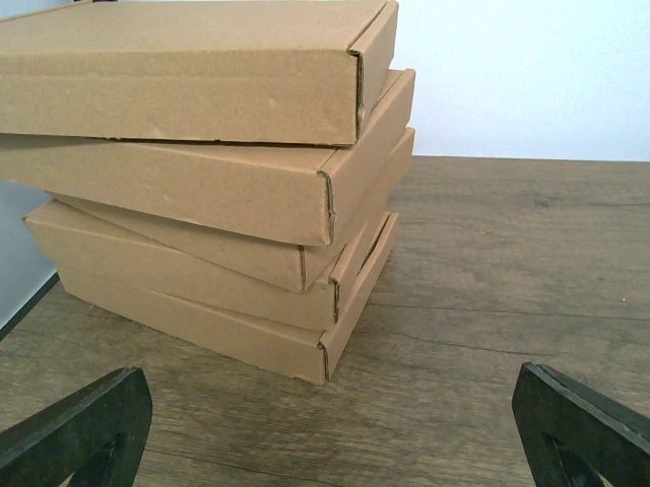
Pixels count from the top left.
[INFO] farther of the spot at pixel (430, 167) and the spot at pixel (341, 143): the spot at pixel (430, 167)
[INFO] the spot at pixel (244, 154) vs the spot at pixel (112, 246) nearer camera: the spot at pixel (244, 154)
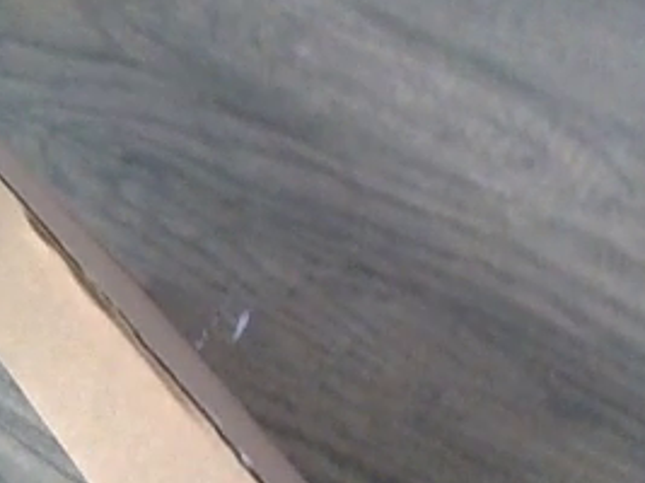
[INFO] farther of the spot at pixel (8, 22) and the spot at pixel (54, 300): the spot at pixel (8, 22)
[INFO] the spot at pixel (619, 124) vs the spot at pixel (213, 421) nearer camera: the spot at pixel (213, 421)
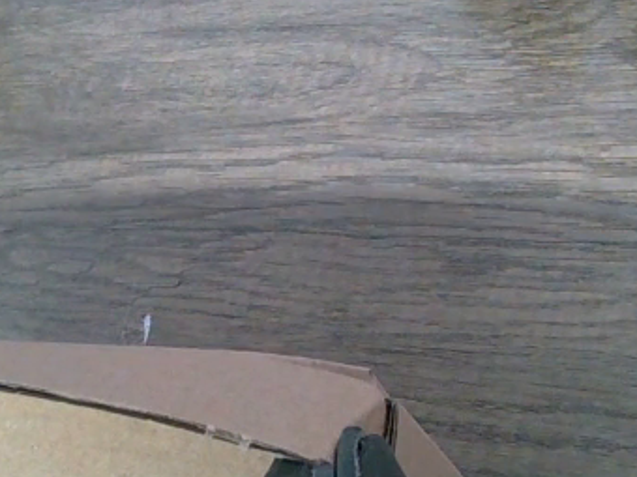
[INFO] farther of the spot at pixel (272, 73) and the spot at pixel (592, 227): the spot at pixel (272, 73)
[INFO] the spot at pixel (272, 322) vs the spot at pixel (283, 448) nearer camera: the spot at pixel (283, 448)
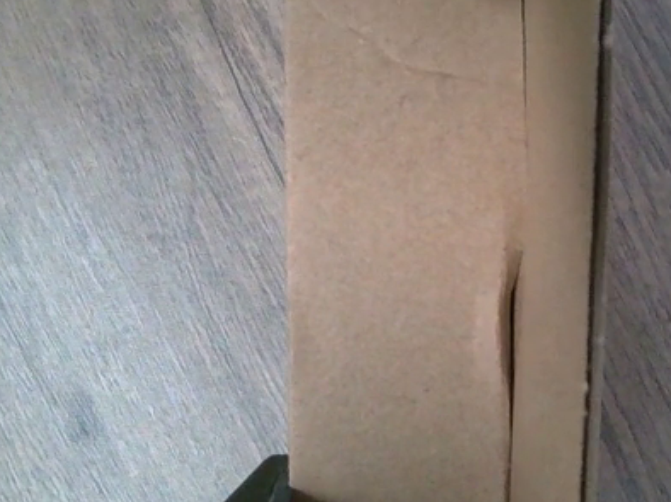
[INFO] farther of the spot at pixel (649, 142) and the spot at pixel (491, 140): the spot at pixel (649, 142)
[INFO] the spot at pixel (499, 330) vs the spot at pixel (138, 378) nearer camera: the spot at pixel (499, 330)
